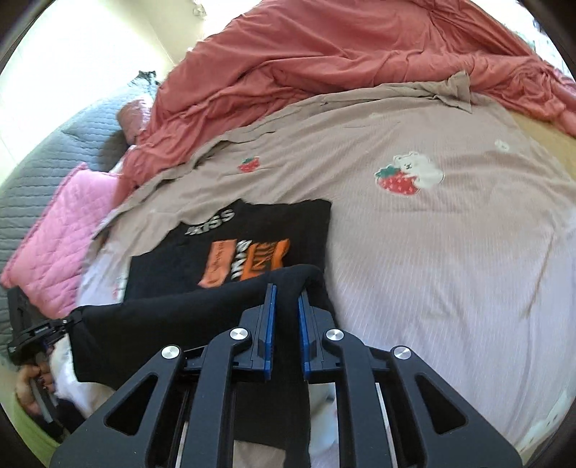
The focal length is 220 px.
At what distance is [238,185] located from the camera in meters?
0.403

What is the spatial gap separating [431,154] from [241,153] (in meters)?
0.402

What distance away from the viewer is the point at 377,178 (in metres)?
0.279

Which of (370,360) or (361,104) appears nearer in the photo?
(370,360)

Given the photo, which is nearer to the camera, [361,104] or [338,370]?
[338,370]

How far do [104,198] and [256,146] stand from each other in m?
0.675

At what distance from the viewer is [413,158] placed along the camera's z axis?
0.270m

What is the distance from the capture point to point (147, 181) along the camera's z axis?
1.882ft

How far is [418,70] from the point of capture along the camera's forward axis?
13.16 inches

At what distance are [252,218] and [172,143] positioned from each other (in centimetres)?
45.4

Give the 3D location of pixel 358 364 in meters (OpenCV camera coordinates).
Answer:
(0.023, 0.041, 0.060)

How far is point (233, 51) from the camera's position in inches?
16.76

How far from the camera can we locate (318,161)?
0.354m

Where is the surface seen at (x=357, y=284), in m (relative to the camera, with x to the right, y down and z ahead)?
(0.070, 0.046, 0.205)

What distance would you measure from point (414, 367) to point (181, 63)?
0.797m

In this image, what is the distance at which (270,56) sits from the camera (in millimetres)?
433

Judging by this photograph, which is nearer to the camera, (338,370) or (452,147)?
(338,370)
